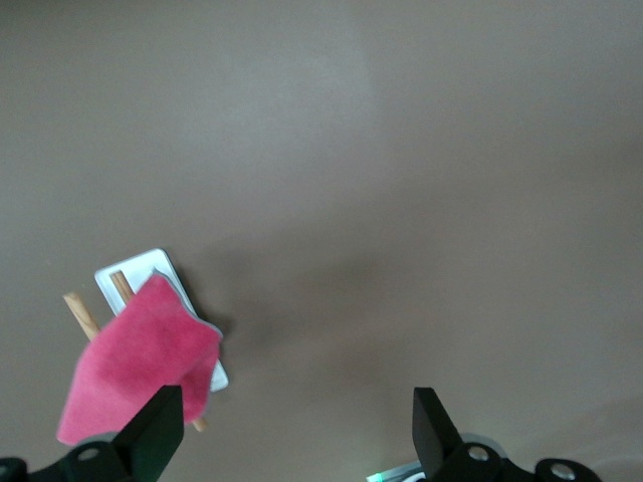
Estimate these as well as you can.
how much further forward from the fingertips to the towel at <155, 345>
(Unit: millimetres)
roughly 314 mm
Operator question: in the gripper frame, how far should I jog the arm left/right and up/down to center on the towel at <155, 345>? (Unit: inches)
8.0 in left, 3.6 in down
